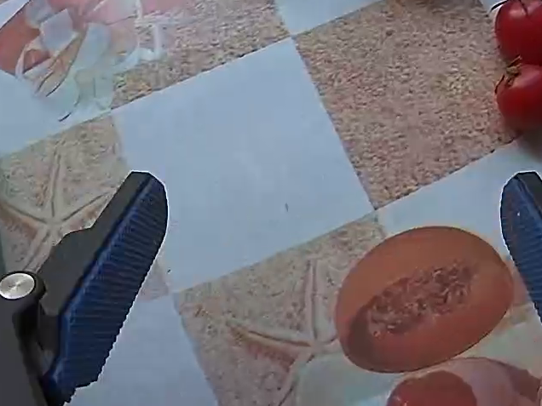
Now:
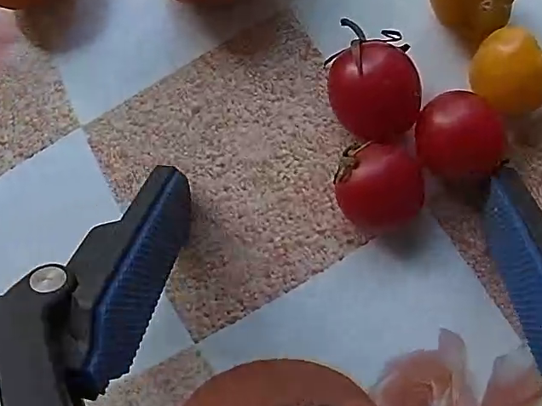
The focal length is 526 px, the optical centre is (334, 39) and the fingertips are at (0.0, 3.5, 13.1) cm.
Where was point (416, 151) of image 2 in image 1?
out of view
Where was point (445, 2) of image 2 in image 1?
out of view
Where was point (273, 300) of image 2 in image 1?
[440, 179]
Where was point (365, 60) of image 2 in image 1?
[526, 6]
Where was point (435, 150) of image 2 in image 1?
out of view
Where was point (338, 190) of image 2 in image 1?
[500, 96]
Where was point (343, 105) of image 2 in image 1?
[508, 37]
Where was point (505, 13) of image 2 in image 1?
out of view
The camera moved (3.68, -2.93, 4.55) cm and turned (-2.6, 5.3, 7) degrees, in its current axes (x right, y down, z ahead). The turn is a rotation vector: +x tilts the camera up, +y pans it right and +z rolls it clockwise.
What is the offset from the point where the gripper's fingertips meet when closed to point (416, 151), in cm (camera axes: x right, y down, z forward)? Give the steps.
In image 1: out of view, so can't triangulate
Depth by eye ≈ 11.8 cm
Right of the camera = (x − centre x) × depth / focal length = (416 − 334) × 11.8 / 526 = 1.8 cm
Down from the camera = (y − centre y) × depth / focal length = (151 − 39) × 11.8 / 526 = 2.5 cm
Offset = (right, down, depth) − fingertips = (1.8, 2.5, 11.8) − (0.0, 3.5, 13.1) = (1.8, -1.0, -1.3) cm
Between the fingers? maybe
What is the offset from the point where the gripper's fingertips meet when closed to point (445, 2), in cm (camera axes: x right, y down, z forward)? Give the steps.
In image 1: out of view, so can't triangulate
Depth by eye ≈ 12.9 cm
Right of the camera = (x − centre x) × depth / focal length = (445 − 334) × 12.9 / 526 = 2.7 cm
Down from the camera = (y − centre y) × depth / focal length = (2 − 39) × 12.9 / 526 = -0.9 cm
Offset = (right, down, depth) − fingertips = (2.7, -0.9, 12.9) − (0.0, 3.5, 13.1) = (2.7, -4.4, -0.2) cm
Between the fingers? no
